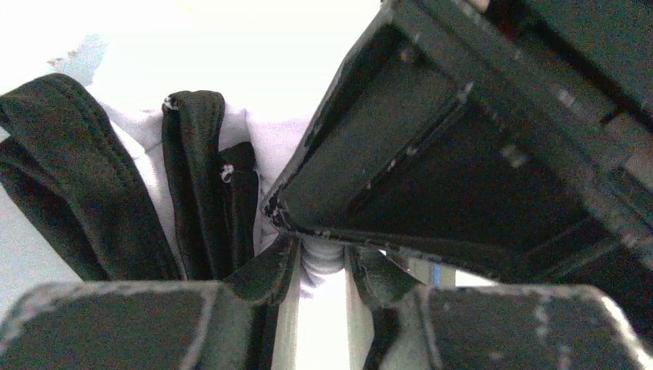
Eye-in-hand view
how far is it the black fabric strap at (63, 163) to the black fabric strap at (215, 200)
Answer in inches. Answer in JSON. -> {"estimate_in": 1.8}
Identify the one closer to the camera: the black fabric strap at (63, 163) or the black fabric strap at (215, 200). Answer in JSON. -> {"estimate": "black fabric strap at (63, 163)"}
